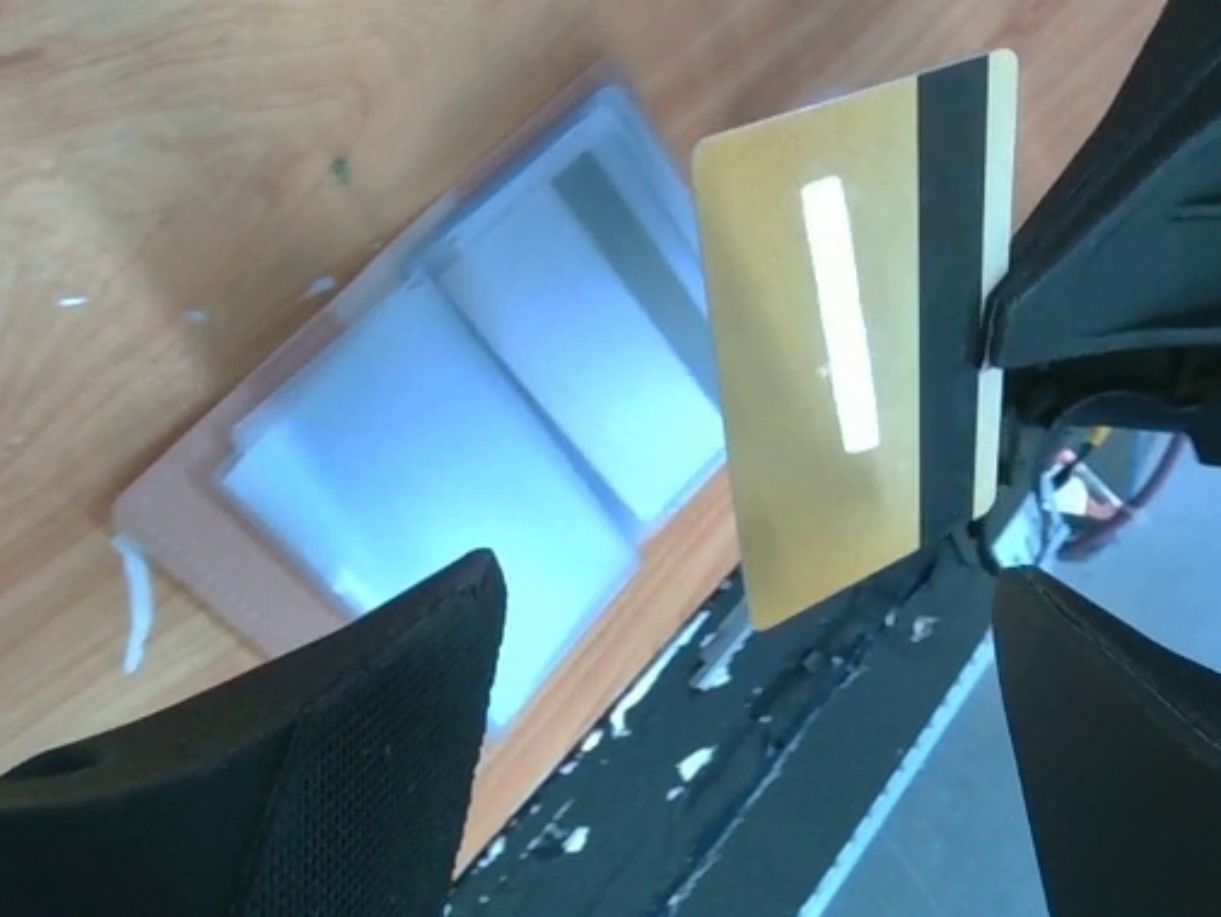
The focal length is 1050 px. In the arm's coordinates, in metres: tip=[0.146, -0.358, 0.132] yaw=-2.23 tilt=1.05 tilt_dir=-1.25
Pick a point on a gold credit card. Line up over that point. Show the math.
Gold credit card: at (855, 194)
Spot straight below the gripper: (399, 498)
Gap right in the picture ≈ 0.008 m
Gap up in the picture ≈ 0.054 m
Picture right, in the arm's axes = (cos(yaw), sin(yaw)) = (cos(-2.23), sin(-2.23)) = (-0.612, -0.790)
Picture up, in the arm's axes = (-sin(yaw), cos(yaw)) = (0.790, -0.612)
Move = gap right * picture right + gap up * picture up = 0.008 * (-0.612, -0.790) + 0.054 * (0.790, -0.612) = (0.038, -0.039) m
Goal = tip + move = (0.146, -0.358) + (0.038, -0.039) = (0.184, -0.397) m
Length of the move = sqrt(0.038^2 + (-0.039)^2) = 0.054 m
Already lined up (within 0.02 m)? 0.054 >= 0.02, so no
